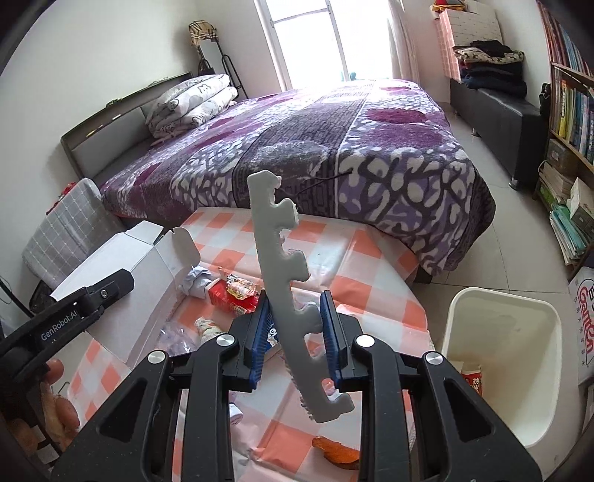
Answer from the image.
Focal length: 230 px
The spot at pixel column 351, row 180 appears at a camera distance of 41.6 centimeters.
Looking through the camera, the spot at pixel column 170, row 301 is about 19.3 centimeters away.
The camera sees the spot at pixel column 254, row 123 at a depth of 85.1 centimeters.
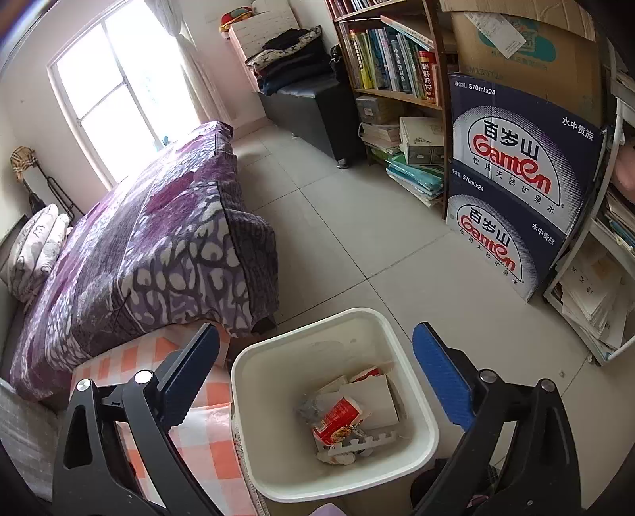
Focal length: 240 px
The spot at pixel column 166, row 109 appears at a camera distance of 165.9 centimeters.
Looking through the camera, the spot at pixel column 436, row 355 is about 8.4 centimeters away.
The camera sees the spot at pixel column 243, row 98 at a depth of 182.8 centimeters.
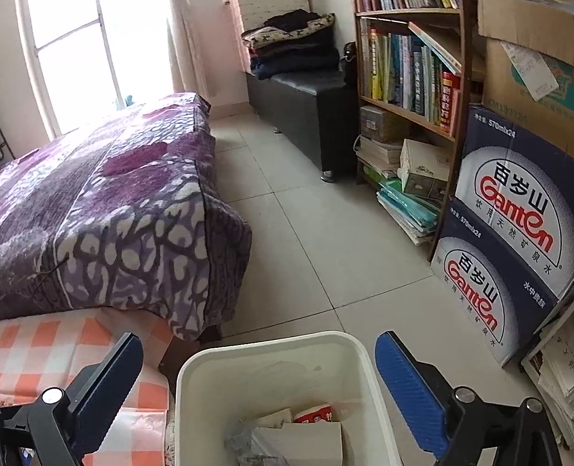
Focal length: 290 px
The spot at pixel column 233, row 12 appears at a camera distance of 150.6 centimeters.
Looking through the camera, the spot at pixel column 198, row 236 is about 44.1 centimeters away.
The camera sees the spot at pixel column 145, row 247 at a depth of 40.2 centimeters.
